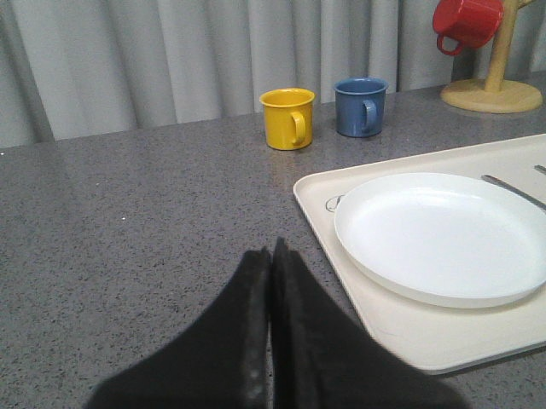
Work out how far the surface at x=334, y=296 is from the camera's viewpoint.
13.6 in
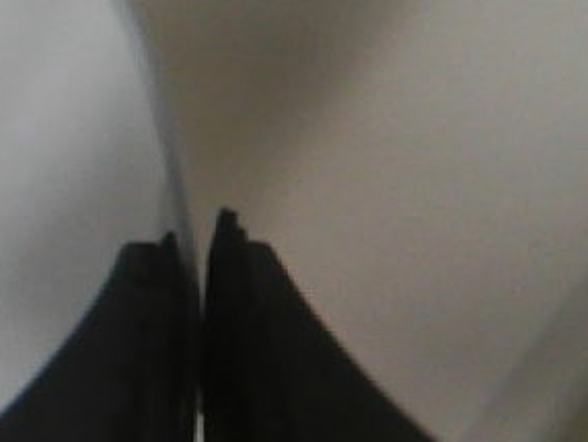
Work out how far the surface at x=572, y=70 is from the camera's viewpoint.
8.2 in
